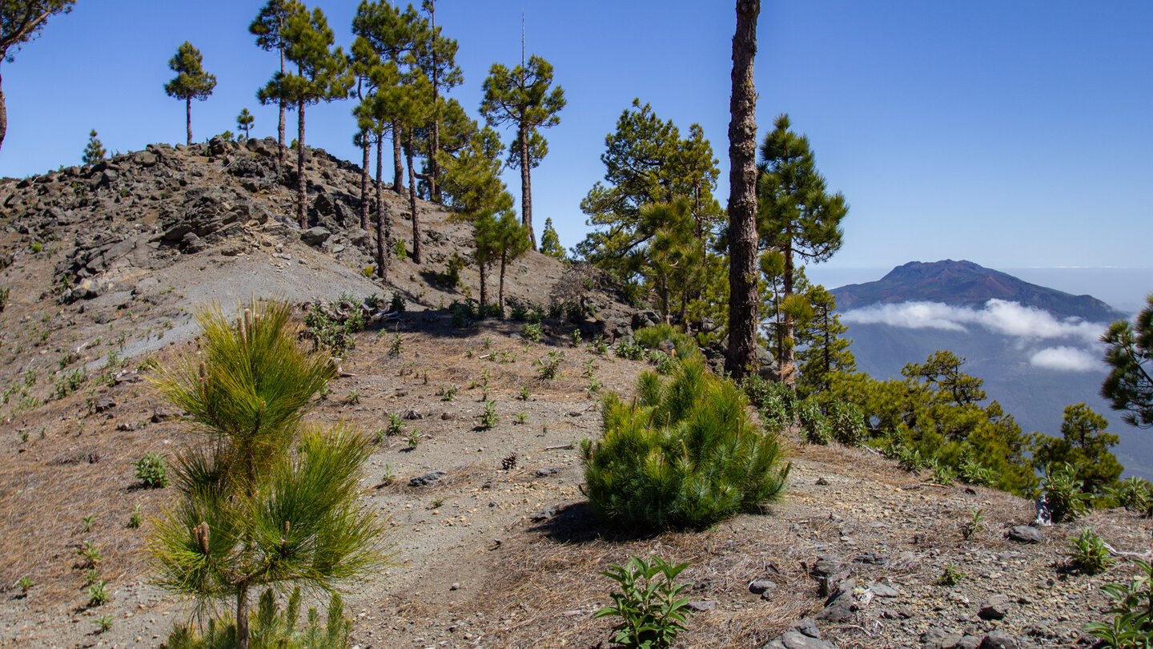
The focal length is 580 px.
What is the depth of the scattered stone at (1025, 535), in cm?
349.2
